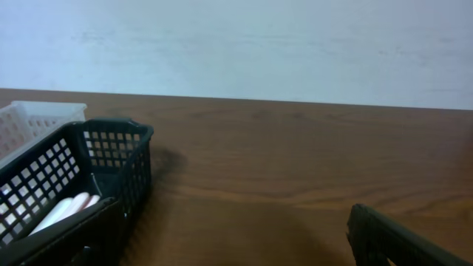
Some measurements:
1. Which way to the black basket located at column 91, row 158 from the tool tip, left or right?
left
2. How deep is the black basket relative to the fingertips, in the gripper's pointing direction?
approximately 22.2 cm
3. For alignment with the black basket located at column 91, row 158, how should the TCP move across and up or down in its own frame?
left 20.7 cm; down 10.5 cm
